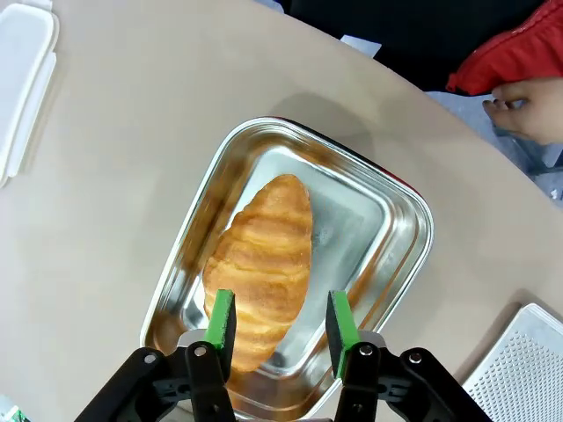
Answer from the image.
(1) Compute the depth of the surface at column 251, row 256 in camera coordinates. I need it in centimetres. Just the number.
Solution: 18.6
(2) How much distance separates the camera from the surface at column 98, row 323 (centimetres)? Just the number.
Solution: 25.0
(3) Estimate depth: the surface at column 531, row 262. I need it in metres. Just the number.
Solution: 0.214
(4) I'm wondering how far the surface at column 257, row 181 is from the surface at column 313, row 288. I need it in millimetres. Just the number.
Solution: 86
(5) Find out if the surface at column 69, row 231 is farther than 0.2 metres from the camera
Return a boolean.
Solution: True
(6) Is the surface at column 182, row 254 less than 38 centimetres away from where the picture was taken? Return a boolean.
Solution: True
